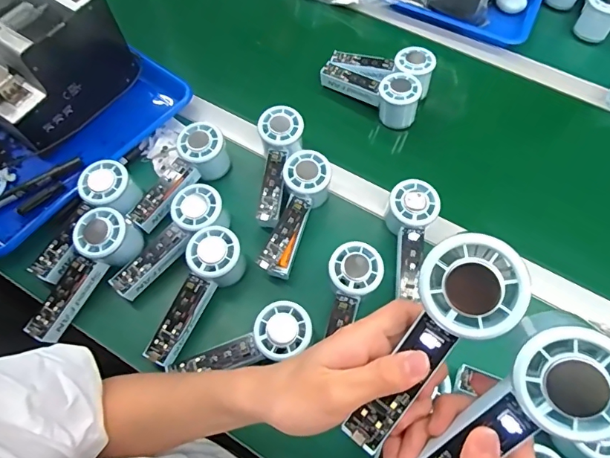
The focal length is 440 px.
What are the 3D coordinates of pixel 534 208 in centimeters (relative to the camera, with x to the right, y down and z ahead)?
(53.4, -4.9, 101.5)

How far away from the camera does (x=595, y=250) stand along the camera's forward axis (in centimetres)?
96.0

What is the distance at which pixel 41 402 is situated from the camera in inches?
12.21

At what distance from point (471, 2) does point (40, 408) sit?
76.3 centimetres

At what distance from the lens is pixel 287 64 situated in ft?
5.24

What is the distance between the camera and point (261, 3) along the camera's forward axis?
1369mm

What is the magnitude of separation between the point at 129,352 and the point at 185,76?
1263 millimetres

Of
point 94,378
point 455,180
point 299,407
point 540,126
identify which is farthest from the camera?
point 455,180

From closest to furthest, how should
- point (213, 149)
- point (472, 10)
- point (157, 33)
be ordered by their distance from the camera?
point (213, 149) → point (472, 10) → point (157, 33)

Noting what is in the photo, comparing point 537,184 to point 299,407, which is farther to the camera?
point 537,184

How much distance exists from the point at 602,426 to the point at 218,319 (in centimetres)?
39.0

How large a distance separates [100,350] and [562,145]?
3.152ft

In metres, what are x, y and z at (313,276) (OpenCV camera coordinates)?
(0.012, 0.057, 0.550)

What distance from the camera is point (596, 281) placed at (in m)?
0.96

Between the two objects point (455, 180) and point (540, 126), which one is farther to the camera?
point (455, 180)

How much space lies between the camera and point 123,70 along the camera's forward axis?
624 mm

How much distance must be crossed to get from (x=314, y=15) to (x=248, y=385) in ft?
2.41

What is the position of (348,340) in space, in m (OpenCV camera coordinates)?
(0.027, 0.068, 0.277)

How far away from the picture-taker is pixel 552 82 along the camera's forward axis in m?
0.70

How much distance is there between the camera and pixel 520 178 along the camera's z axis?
101.2cm

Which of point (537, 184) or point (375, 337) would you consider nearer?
point (375, 337)

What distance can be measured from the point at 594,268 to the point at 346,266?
768 mm

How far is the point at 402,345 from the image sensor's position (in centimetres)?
27.4
